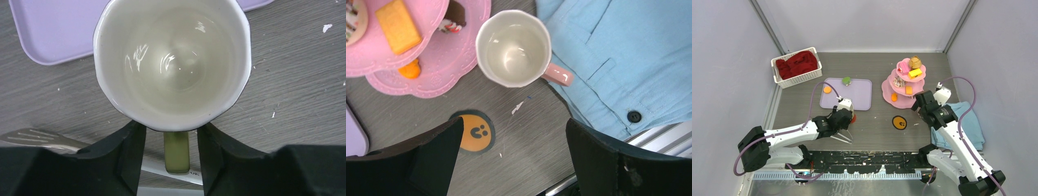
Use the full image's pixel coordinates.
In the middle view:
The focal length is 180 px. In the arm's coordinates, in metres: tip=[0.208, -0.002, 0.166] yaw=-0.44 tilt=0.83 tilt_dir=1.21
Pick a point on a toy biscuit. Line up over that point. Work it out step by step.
Toy biscuit: pixel (398, 25)
Where the gripper would land: (522, 106)
Error right in the picture ≈ -0.131 m
Error up in the picture ≈ 0.097 m
Picture right, in the arm's axes = (cos(yaw), sin(yaw)) = (cos(-0.44), sin(-0.44)) = (0.905, -0.426)
Picture up, in the arm's axes = (-sin(yaw), cos(yaw)) = (0.426, 0.905)
Move = error right × picture right + error up × picture up = -0.131 × (0.905, -0.426) + 0.097 × (0.426, 0.905) = (-0.077, 0.144) m
New position = tip + move = (0.208, -0.002) + (-0.077, 0.144) = (0.131, 0.142) m
Distance to move = √((-0.077)² + 0.144²) = 0.163 m
Lined up already (within 0.02 m)? 0.163 ≥ 0.02, so no
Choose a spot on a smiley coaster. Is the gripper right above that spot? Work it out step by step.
Smiley coaster: pixel (474, 132)
Where the gripper would land: (522, 106)
Error right in the picture ≈ -0.086 m
Error up in the picture ≈ -0.048 m
Picture right, in the arm's axes = (cos(yaw), sin(yaw)) = (cos(-0.44), sin(-0.44)) = (0.905, -0.426)
Picture up, in the arm's axes = (-sin(yaw), cos(yaw)) = (0.426, 0.905)
Move = error right × picture right + error up × picture up = -0.086 × (0.905, -0.426) + (-0.048) × (0.426, 0.905) = (-0.098, -0.007) m
New position = tip + move = (0.208, -0.002) + (-0.098, -0.007) = (0.110, -0.009) m
Distance to move = √((-0.098)² + (-0.007)²) = 0.098 m
Lined up (within 0.02 m)? 0.098 ≥ 0.02, so no
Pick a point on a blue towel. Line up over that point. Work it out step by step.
Blue towel: pixel (623, 53)
Where the gripper would land: (522, 106)
Error right in the picture ≈ 0.152 m
Error up in the picture ≈ 0.084 m
Picture right, in the arm's axes = (cos(yaw), sin(yaw)) = (cos(-0.44), sin(-0.44)) = (0.905, -0.426)
Picture up, in the arm's axes = (-sin(yaw), cos(yaw)) = (0.426, 0.905)
Move = error right × picture right + error up × picture up = 0.152 × (0.905, -0.426) + 0.084 × (0.426, 0.905) = (0.173, 0.011) m
New position = tip + move = (0.208, -0.002) + (0.173, 0.011) = (0.381, 0.009) m
Distance to move = √(0.173² + 0.011²) = 0.173 m
Lined up already (within 0.02 m)? 0.173 ≥ 0.02, so no
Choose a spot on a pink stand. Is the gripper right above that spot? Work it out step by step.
Pink stand: pixel (460, 57)
Where the gripper would land: (522, 106)
Error right in the picture ≈ -0.107 m
Error up in the picture ≈ 0.083 m
Picture right, in the arm's axes = (cos(yaw), sin(yaw)) = (cos(-0.44), sin(-0.44)) = (0.905, -0.426)
Picture up, in the arm's axes = (-sin(yaw), cos(yaw)) = (0.426, 0.905)
Move = error right × picture right + error up × picture up = -0.107 × (0.905, -0.426) + 0.083 × (0.426, 0.905) = (-0.061, 0.121) m
New position = tip + move = (0.208, -0.002) + (-0.061, 0.121) = (0.147, 0.119) m
Distance to move = √((-0.061)² + 0.121²) = 0.136 m
Lined up (within 0.02 m)? 0.136 ≥ 0.02, so no
